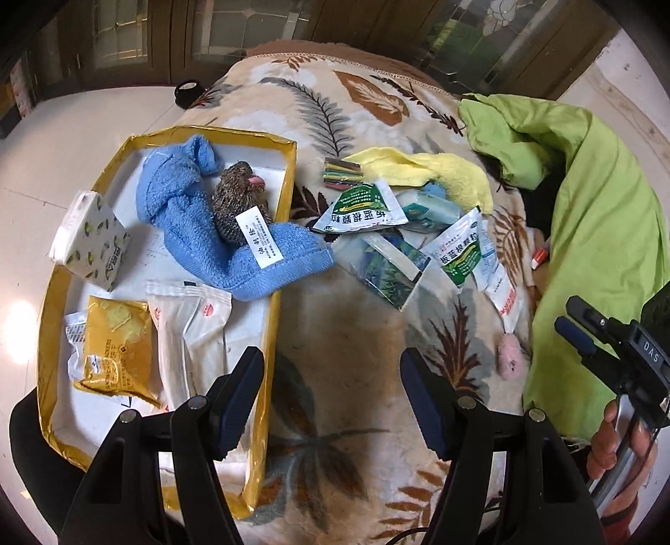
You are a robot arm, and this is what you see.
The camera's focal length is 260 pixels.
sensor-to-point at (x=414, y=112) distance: 38.2 centimeters.
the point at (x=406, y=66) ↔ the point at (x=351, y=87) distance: 23.2 centimeters.
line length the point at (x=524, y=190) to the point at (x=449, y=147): 17.8 centimeters.
